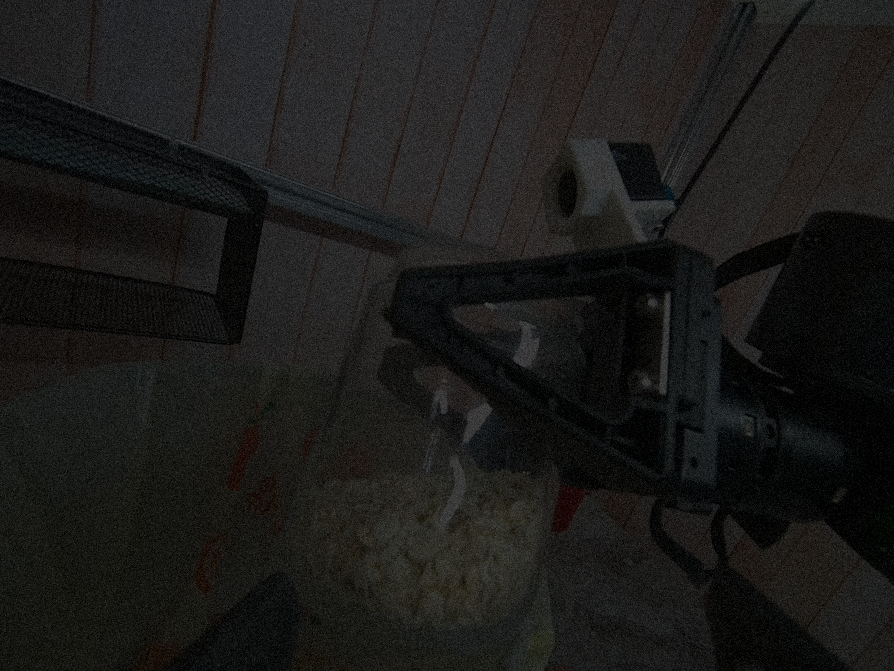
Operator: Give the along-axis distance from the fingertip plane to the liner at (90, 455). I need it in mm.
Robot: 107 millimetres
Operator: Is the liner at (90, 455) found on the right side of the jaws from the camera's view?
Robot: no
